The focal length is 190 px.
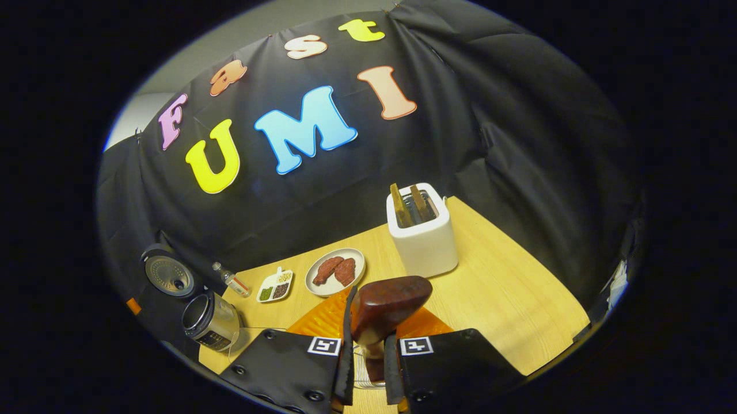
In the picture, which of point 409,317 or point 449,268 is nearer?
point 409,317

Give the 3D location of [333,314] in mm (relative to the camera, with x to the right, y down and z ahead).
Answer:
(-22, 71, 94)

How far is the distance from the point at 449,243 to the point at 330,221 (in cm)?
55.1

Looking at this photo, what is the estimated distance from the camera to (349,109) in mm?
641

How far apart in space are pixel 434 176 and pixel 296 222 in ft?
2.15

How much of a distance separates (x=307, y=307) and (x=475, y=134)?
989 millimetres

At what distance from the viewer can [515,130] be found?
1.614 feet

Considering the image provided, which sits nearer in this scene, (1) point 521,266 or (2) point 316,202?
(1) point 521,266

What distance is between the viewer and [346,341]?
70mm

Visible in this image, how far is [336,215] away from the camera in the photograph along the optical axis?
30.57 inches

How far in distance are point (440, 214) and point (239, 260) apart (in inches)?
39.17

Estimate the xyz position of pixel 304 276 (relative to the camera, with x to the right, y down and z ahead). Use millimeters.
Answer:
(-227, 261, 586)

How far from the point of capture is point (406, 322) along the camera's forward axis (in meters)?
0.09

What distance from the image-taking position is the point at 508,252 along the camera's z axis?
1.100 ft

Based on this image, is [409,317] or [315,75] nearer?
[409,317]

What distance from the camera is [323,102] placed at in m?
0.60

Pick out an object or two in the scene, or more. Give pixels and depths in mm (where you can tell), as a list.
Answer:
- wooden spoon [386, 305]: 66 mm
- cooker [210, 321]
- white chopstick holder [423, 236]: 325 mm

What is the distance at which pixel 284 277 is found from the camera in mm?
596
